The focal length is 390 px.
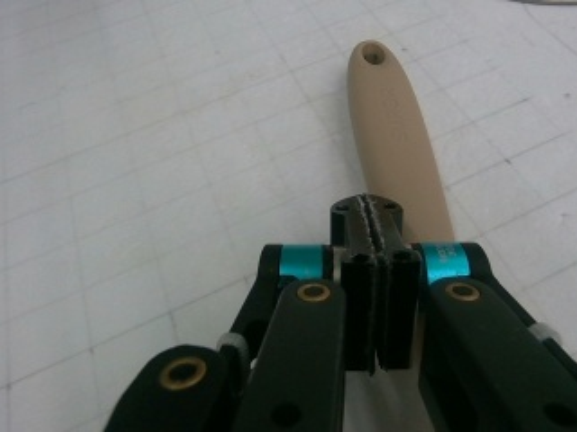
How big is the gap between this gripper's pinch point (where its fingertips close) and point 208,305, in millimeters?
47

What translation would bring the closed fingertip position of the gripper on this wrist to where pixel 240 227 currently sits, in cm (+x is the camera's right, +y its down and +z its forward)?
(-3.4, -0.3, 1.8)

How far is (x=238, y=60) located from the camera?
172 mm

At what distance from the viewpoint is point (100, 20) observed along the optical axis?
0.204 m

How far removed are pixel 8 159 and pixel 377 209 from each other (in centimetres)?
15.4

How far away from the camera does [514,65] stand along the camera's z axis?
145 mm

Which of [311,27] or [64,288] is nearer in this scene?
[64,288]

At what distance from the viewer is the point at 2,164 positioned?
0.535ft

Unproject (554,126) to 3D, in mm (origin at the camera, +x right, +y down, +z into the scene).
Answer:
(93, -31, 128)

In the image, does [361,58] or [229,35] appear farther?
[229,35]

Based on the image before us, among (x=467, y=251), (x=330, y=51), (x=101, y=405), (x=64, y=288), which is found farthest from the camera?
(x=330, y=51)

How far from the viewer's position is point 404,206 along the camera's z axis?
96mm

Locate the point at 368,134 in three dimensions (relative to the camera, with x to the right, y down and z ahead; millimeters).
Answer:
(23, -23, 110)

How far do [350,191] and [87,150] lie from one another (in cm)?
10.4

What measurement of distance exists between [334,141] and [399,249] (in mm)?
77

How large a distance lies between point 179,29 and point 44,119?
7.2 cm

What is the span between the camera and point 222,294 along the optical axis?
0.390 ft

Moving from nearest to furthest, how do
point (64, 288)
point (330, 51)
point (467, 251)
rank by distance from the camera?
point (467, 251), point (64, 288), point (330, 51)

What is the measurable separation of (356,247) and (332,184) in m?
0.061

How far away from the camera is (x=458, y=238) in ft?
0.374

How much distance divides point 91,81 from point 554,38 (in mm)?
198

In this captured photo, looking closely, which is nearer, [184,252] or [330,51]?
[184,252]

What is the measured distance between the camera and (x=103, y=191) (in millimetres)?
147

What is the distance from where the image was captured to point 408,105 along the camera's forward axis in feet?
0.381

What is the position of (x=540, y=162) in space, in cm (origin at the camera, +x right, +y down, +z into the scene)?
(8.3, -1.8, 12.2)

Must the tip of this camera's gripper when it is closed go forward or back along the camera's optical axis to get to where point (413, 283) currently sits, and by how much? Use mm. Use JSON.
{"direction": "back", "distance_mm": 43}

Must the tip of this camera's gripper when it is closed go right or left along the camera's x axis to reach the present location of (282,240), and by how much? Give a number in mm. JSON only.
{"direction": "left", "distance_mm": 20}
